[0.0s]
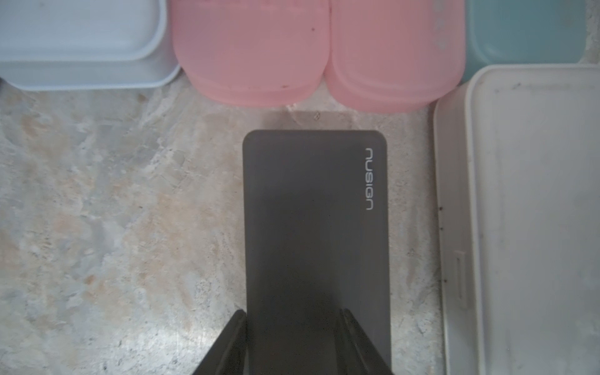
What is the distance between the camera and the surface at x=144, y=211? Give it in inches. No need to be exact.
4 inches
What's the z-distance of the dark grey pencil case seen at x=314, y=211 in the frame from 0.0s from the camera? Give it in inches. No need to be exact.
4 inches
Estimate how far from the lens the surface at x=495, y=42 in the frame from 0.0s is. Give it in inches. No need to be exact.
5 inches
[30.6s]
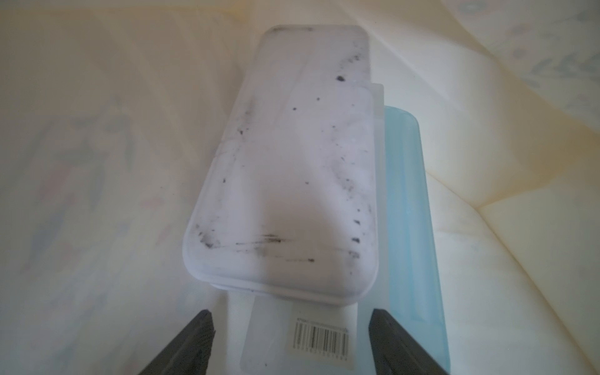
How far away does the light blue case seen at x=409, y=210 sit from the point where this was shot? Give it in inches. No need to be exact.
5 inches
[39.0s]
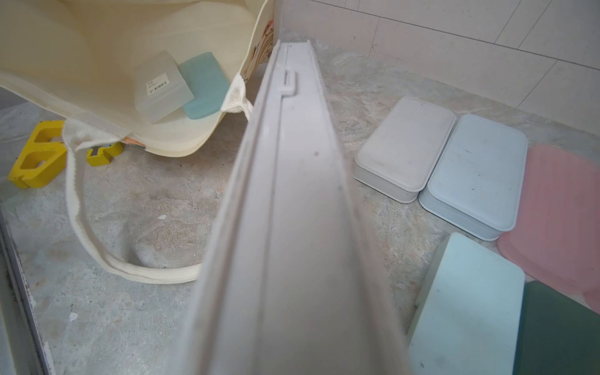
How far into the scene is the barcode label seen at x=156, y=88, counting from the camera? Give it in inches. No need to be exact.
11 inches
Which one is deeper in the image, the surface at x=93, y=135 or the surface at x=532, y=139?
The surface at x=532, y=139
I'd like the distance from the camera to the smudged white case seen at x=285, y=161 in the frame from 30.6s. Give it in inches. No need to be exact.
4 inches
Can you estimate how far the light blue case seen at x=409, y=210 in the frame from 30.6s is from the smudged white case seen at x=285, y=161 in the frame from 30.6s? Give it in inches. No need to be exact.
4 inches
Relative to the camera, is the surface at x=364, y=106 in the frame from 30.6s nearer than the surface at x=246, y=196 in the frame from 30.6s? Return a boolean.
False
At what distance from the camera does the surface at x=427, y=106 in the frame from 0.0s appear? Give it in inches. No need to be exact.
5 inches
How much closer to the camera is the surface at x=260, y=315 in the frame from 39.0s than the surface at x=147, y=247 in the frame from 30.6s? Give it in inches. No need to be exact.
3 inches
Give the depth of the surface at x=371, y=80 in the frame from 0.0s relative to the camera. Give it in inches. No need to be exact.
4 inches
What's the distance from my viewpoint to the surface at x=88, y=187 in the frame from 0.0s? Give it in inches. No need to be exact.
4 inches
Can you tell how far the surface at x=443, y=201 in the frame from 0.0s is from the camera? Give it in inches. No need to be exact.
5 inches
